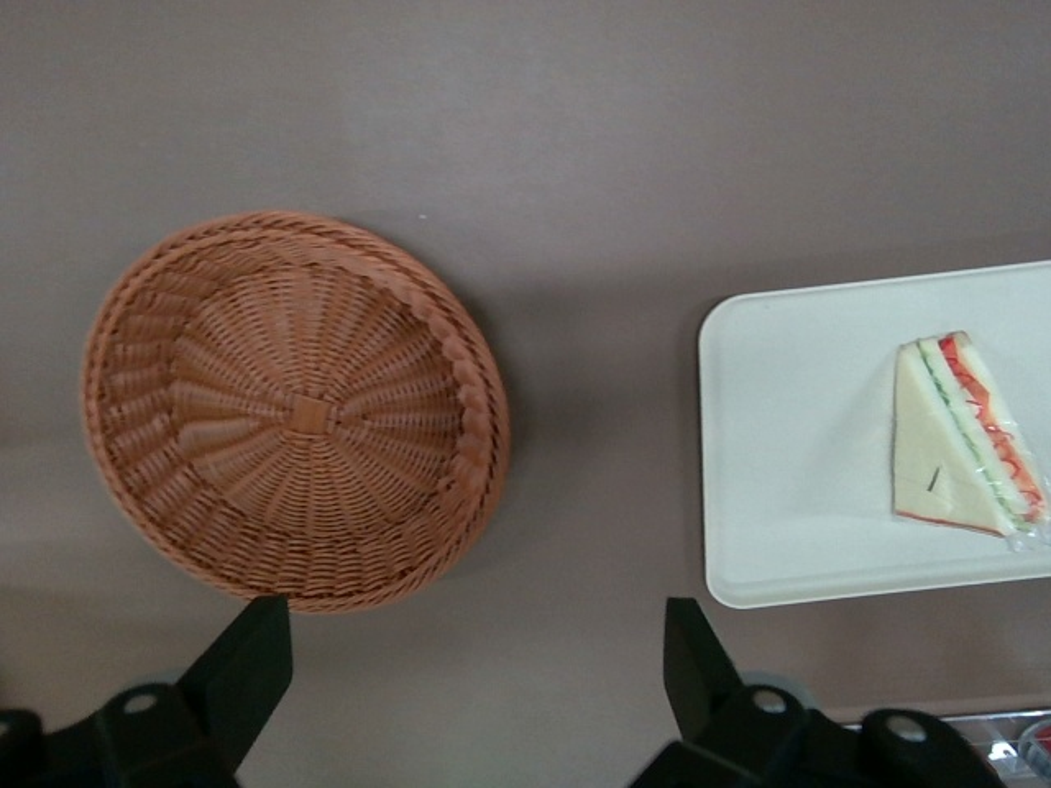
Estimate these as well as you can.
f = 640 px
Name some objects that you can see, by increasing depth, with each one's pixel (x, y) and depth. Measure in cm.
- clear plastic package: [961, 458]; 42.8 cm
- brown wicker basket: [294, 406]; 47.5 cm
- white rectangular tray: [797, 389]; 48.7 cm

